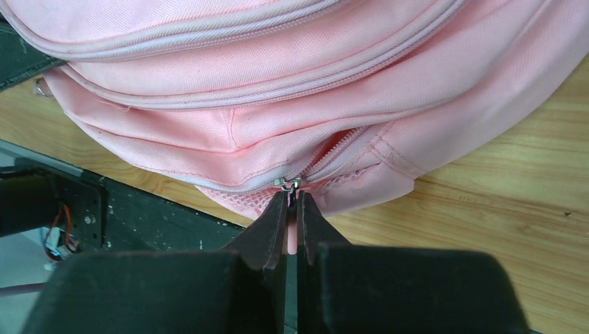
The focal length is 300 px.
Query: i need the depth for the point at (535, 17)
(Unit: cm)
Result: ~12 centimetres
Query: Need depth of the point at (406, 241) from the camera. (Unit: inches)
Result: ~7 inches
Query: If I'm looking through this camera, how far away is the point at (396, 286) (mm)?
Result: ~32 millimetres
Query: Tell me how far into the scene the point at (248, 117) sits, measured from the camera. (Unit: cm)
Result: ~15 centimetres
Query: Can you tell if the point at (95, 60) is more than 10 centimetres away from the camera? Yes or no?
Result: Yes
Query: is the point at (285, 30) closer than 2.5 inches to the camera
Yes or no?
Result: No
